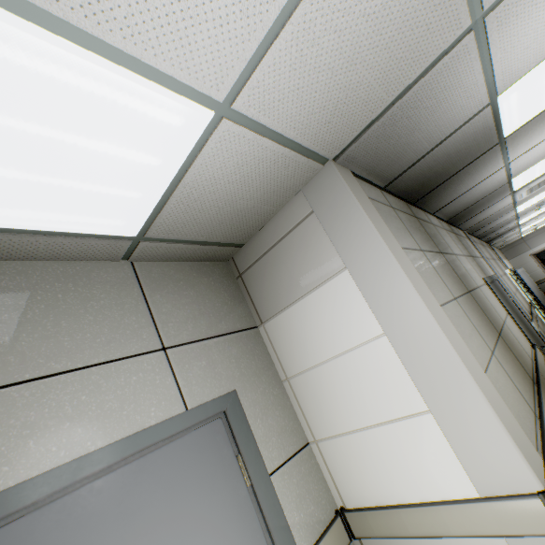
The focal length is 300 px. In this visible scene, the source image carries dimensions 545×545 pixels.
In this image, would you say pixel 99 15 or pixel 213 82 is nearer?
pixel 99 15

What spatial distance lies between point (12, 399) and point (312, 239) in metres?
1.94

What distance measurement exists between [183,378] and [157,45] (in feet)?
5.63

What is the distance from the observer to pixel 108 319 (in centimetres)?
179

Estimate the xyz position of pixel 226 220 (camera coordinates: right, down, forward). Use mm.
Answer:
(-341, -381, 2202)

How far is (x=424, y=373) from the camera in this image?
1.77 meters

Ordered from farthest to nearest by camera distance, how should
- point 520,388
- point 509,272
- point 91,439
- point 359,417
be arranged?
point 509,272, point 520,388, point 359,417, point 91,439

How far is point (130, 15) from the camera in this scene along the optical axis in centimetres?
95

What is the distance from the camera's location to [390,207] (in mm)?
2797

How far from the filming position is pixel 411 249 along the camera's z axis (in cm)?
248

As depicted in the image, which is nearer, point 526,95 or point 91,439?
point 91,439

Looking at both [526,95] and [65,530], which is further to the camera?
[526,95]

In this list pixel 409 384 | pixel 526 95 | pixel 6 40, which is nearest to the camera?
pixel 6 40

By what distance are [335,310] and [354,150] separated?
114 cm

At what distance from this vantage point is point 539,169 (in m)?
4.88

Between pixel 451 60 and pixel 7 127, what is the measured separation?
2212mm

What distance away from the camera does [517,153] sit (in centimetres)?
374

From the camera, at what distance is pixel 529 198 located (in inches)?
264

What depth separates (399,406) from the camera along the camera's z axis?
188cm

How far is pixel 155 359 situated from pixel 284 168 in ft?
4.85

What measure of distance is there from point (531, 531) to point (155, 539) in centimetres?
181

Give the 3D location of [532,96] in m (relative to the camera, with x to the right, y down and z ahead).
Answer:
(2.16, -1.46, 2.62)

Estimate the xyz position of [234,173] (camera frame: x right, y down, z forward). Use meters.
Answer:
(-0.23, -0.59, 1.80)
